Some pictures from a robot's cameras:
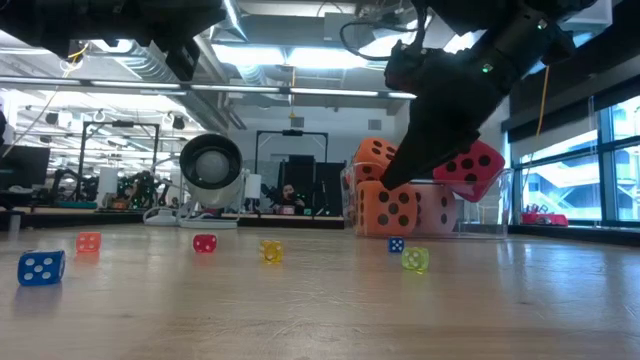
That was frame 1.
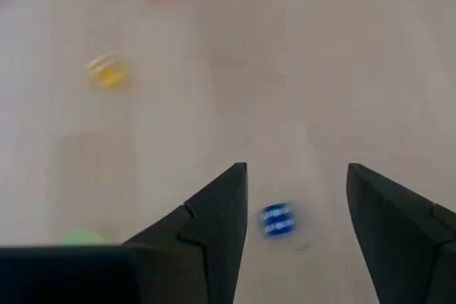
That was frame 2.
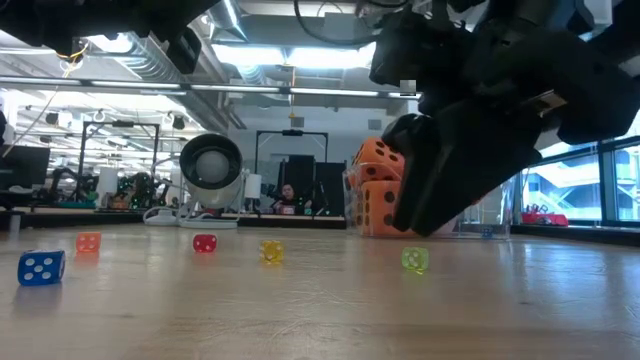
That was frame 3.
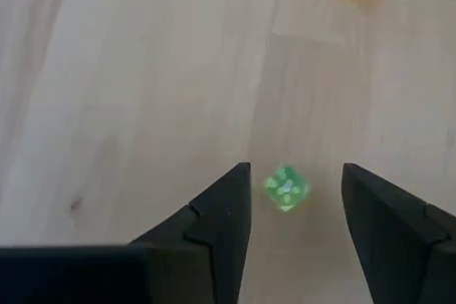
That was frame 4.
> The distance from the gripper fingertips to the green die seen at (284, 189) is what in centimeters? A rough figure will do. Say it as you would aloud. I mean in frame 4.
Two centimetres.
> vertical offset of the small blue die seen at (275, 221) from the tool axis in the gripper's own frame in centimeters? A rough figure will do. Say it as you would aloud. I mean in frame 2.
Four centimetres down.
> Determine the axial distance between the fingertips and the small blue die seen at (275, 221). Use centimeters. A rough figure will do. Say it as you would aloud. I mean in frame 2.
Four centimetres.
